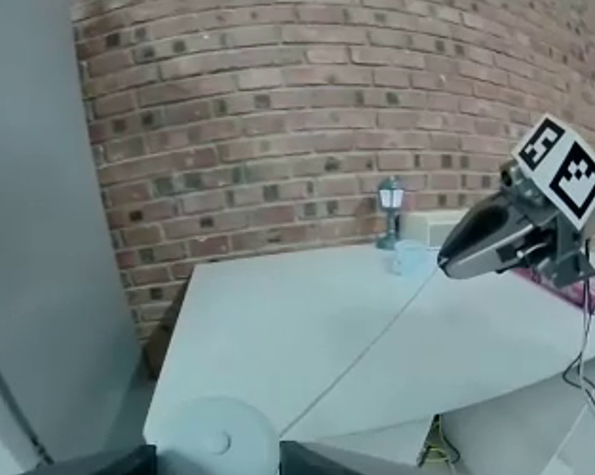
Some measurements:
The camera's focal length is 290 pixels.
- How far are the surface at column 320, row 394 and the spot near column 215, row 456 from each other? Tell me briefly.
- Approximately 21.6 centimeters.
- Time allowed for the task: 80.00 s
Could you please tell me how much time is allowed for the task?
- The time allowed for the task is 80.00 s.
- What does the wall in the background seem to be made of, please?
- The wall seems to be made of bricks.
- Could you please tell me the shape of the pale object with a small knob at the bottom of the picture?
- Round
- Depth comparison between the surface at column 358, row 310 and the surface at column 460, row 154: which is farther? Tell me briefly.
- The surface at column 460, row 154 is further away.
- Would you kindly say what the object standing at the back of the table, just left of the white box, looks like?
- A small lantern or lamp post
